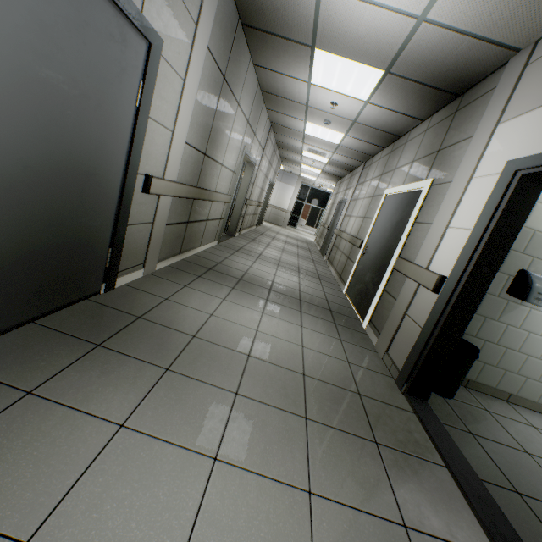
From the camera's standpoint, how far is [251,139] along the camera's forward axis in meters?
6.10

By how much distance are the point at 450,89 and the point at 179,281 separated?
4.18m

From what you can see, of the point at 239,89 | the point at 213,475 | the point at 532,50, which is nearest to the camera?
the point at 213,475

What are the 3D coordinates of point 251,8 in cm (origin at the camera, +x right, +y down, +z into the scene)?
(-22, -307, 316)

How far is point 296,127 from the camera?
23.3 feet

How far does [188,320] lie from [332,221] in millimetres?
9183

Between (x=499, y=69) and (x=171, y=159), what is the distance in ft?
11.7

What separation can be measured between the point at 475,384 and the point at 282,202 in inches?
599

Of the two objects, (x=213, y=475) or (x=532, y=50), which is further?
(x=532, y=50)

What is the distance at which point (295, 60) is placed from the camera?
13.0 feet

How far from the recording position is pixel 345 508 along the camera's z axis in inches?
52.6

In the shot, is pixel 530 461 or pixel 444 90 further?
pixel 444 90

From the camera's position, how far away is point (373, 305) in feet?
12.9

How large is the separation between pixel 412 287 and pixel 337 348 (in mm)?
1070

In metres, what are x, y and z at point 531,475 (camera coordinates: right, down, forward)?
(1.95, 1.53, 2.03)

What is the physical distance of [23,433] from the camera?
3.91 feet

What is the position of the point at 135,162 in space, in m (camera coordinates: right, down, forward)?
(-1.17, -0.93, 2.33)

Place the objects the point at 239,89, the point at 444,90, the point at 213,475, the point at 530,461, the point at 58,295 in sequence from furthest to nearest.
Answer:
the point at 239,89
the point at 444,90
the point at 530,461
the point at 58,295
the point at 213,475

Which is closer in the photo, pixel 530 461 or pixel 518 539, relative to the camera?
pixel 518 539

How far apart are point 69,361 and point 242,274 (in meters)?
3.05

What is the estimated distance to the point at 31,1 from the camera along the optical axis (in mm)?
1237

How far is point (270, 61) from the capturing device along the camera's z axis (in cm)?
422

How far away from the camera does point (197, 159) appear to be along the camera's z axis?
3660 mm
